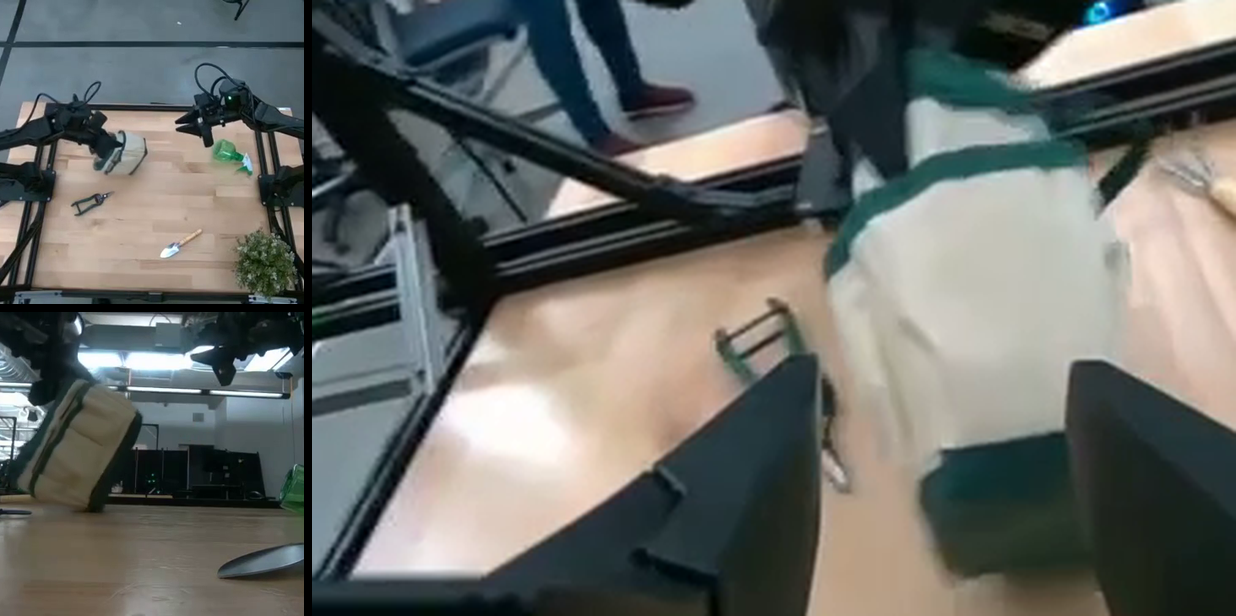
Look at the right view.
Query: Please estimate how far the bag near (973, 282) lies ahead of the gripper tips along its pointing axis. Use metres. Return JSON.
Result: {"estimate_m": 0.154}
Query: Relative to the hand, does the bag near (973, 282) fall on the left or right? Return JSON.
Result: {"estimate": "right"}
